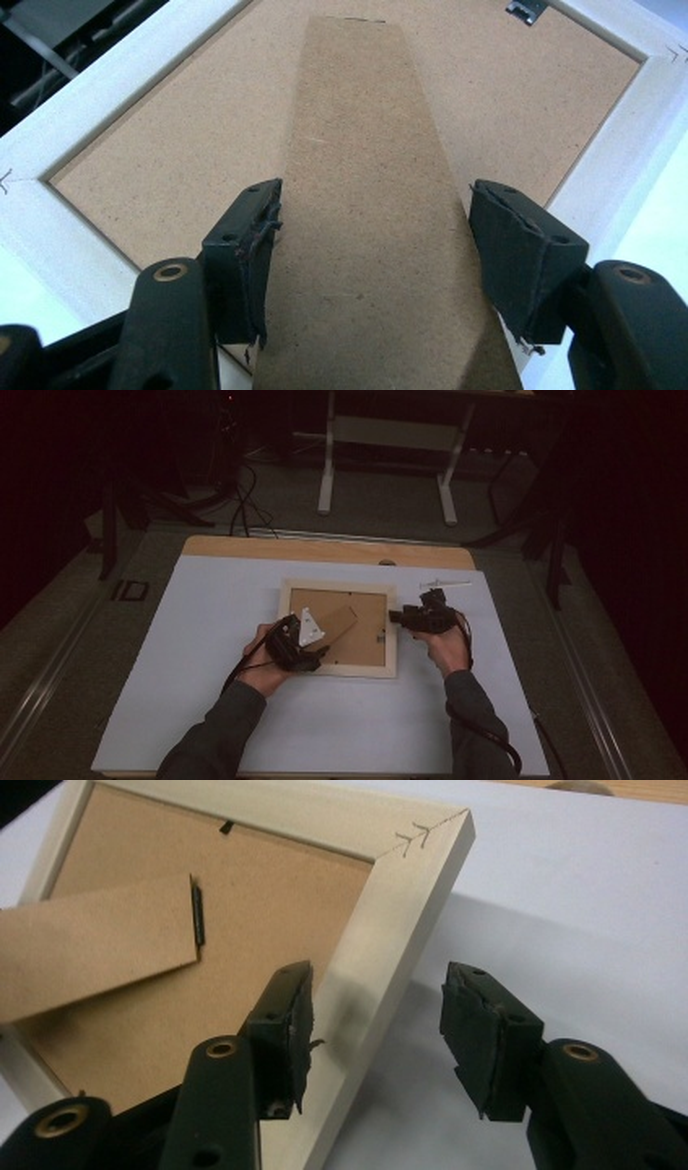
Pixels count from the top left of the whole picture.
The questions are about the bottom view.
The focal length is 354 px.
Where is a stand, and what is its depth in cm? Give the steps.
Pixel: (88, 950)
Endpoints: (84, 894), (103, 991)
Apparent size = sqrt((103 - 84)^2 + (991 - 894)^2) = 99 px
Physical size ≈ 4.5 cm
Distance = focal length * physical size / apparent size = 354 * 4.5 / 99 = 16.1 cm
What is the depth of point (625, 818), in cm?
20.0
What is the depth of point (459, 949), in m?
0.186
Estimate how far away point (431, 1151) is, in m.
0.144
